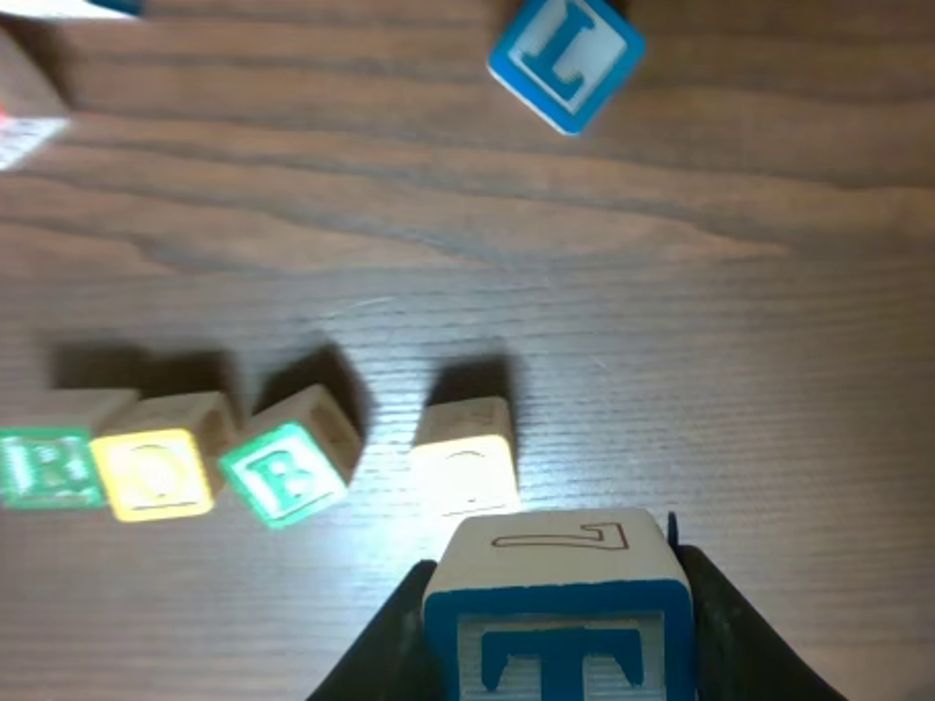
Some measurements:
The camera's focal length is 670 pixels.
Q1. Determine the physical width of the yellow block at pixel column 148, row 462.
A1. 3.2 centimetres

